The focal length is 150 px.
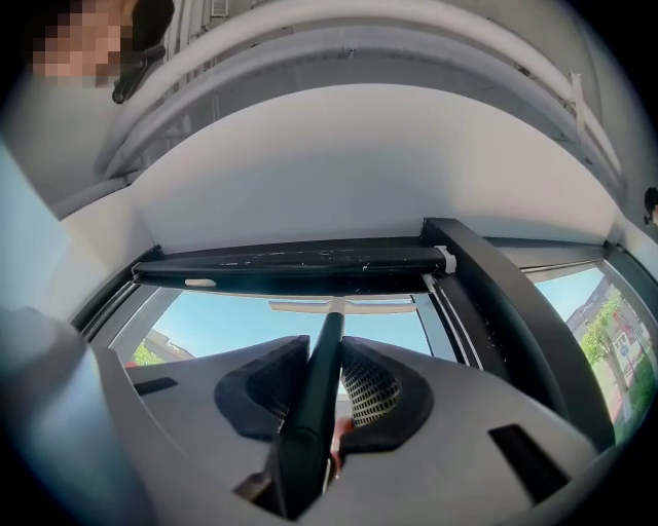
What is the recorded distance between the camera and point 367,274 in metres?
0.206

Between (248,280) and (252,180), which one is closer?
(248,280)

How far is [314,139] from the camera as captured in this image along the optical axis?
23.5 centimetres

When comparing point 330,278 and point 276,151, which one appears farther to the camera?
point 276,151

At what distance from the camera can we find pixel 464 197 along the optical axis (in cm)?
25.4

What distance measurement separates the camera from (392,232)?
0.325 m

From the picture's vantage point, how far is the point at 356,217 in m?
0.316

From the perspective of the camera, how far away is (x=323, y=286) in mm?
216

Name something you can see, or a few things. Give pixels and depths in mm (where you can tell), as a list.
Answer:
- handle (317, 389): 76 mm
- top rail (298, 264): 220 mm
- blade (344, 303)

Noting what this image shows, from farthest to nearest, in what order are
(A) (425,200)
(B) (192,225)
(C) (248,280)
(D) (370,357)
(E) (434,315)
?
(B) (192,225)
(A) (425,200)
(C) (248,280)
(E) (434,315)
(D) (370,357)

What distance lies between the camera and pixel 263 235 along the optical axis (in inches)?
14.33

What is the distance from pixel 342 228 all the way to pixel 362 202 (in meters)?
0.069

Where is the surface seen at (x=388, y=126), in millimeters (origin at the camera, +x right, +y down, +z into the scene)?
(105, -229, 208)

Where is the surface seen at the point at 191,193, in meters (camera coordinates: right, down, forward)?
(-0.347, -0.172, 0.308)

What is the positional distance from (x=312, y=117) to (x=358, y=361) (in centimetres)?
33.7

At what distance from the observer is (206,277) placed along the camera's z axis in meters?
0.245

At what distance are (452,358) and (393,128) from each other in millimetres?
348

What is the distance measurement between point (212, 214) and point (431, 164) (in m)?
0.505
